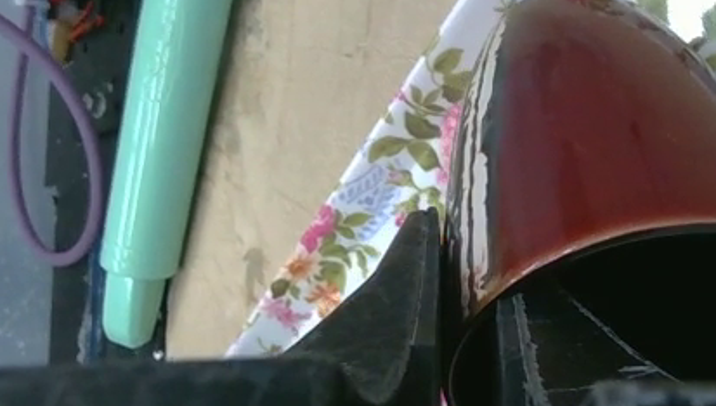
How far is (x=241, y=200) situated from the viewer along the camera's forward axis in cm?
32.0

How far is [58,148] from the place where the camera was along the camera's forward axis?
45.2cm

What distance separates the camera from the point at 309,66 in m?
0.290

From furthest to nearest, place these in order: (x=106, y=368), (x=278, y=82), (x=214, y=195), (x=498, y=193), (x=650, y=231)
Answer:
(x=214, y=195)
(x=278, y=82)
(x=498, y=193)
(x=650, y=231)
(x=106, y=368)

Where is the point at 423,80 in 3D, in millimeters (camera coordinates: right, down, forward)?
(20, -36, 222)

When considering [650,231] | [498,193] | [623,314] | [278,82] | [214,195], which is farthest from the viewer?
[214,195]

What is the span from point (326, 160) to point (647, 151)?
0.181 meters

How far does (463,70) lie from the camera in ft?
0.723

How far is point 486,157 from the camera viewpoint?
0.415ft

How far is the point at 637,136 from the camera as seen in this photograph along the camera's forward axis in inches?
4.35

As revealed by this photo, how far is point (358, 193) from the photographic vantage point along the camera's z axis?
246mm

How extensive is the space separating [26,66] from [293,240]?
0.290 metres

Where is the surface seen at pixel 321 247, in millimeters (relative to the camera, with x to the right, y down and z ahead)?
(-11, 14, 259)

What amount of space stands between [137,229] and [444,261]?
0.232 metres

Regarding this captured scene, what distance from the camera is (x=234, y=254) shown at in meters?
0.322

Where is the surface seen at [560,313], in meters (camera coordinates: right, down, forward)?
(0.025, 0.014, 0.093)

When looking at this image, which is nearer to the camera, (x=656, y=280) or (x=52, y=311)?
(x=656, y=280)

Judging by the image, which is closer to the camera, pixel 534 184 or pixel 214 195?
pixel 534 184

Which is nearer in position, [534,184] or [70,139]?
[534,184]

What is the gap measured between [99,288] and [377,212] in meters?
0.207

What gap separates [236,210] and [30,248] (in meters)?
0.208

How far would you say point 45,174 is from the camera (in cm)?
46.4

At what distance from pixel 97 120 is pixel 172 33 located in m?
0.109
